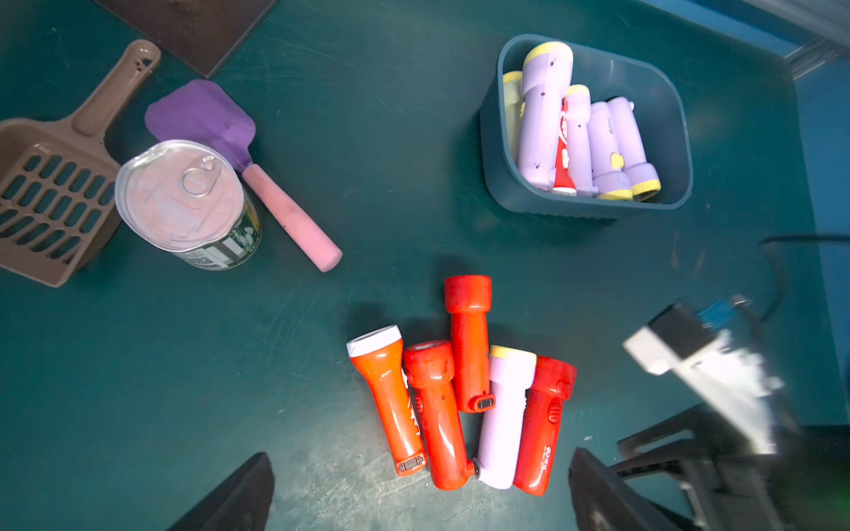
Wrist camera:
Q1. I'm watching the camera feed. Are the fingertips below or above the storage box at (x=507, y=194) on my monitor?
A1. Below.

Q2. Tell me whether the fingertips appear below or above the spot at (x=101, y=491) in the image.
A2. Above.

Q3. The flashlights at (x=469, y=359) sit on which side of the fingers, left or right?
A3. Right.

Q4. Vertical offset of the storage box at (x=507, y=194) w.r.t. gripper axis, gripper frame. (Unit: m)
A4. Up: 0.025 m.

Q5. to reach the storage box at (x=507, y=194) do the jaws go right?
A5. Yes.

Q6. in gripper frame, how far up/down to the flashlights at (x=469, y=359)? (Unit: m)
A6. Down: 0.093 m.

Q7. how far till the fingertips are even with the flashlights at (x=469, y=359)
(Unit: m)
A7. About 0.150 m.

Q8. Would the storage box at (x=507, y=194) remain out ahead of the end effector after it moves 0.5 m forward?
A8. No.

